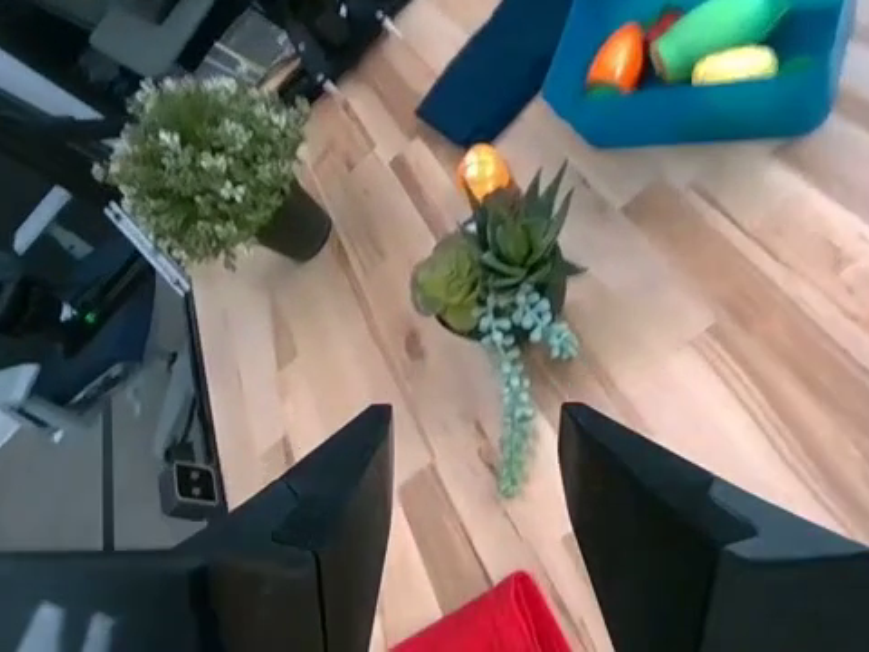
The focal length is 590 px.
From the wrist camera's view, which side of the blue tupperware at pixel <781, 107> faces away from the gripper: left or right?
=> right
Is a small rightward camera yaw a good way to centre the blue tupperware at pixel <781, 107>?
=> yes
